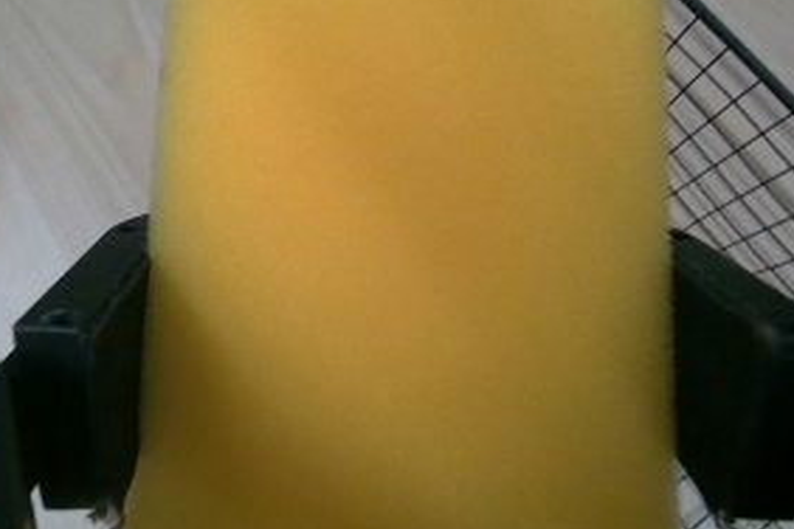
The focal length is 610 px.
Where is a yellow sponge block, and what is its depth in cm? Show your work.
Pixel: (412, 234)
Edge pixels: (150, 223), (665, 223)
Span in pixels = 665 − 150 = 515 px
True span ≈ 6.7 cm
Depth = focal length × true span ÷ span in pixels = 610 × 6.7 ÷ 515 = 7.9 cm
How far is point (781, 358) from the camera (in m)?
0.063
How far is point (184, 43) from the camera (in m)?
0.080
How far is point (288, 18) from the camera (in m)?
0.079
